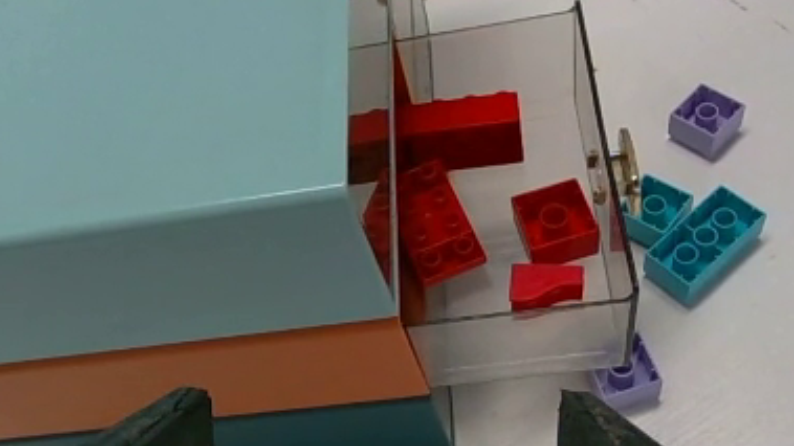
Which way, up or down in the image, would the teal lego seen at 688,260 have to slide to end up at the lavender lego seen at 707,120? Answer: up
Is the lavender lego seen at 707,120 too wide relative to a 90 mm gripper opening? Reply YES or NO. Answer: NO
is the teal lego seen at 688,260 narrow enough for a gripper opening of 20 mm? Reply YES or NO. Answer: NO
